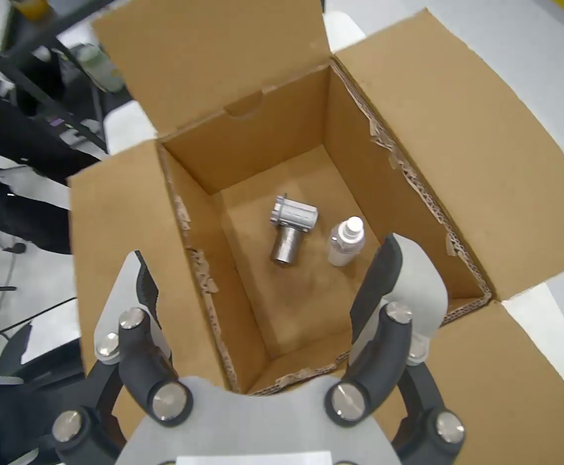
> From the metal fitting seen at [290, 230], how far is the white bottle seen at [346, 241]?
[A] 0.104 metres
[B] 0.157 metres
[A]
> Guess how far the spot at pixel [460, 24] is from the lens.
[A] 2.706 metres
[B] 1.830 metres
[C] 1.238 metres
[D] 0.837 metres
[C]
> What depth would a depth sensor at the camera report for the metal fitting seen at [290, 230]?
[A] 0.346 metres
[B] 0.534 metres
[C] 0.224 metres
[A]
